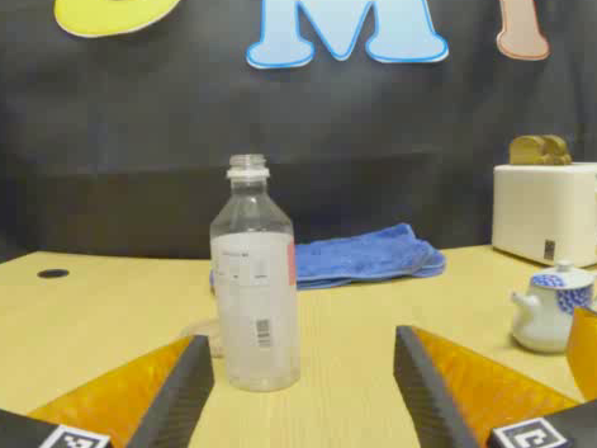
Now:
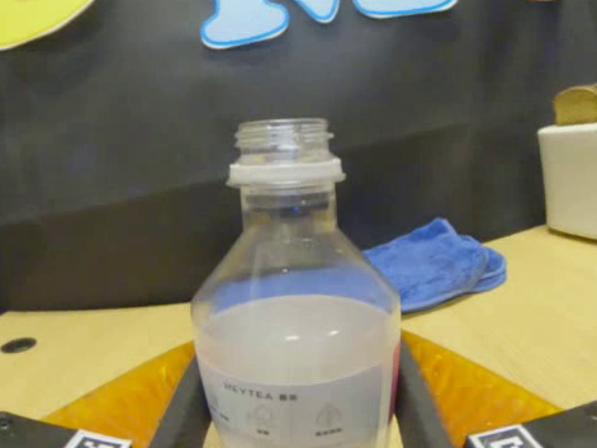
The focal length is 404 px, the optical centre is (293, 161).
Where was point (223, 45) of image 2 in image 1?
[262, 65]
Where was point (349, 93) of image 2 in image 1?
[350, 116]
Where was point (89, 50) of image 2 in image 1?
[156, 49]
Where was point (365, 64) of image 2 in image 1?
[367, 96]
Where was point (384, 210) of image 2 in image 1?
[366, 214]
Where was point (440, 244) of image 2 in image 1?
[399, 240]
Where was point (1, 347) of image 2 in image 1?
[37, 273]
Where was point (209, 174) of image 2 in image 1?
hidden
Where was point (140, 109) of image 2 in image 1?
[190, 104]
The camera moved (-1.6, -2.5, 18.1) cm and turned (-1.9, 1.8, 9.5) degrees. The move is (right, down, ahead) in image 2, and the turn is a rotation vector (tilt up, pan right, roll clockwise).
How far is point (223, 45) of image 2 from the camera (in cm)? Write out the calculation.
Same point in image 1: (262, 65)
Lens distortion: too large to triangulate
Depth ≈ 54.7 cm
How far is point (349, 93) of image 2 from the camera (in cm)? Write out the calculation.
Same point in image 1: (350, 116)
Lens distortion: too large to triangulate
Depth ≈ 55.8 cm
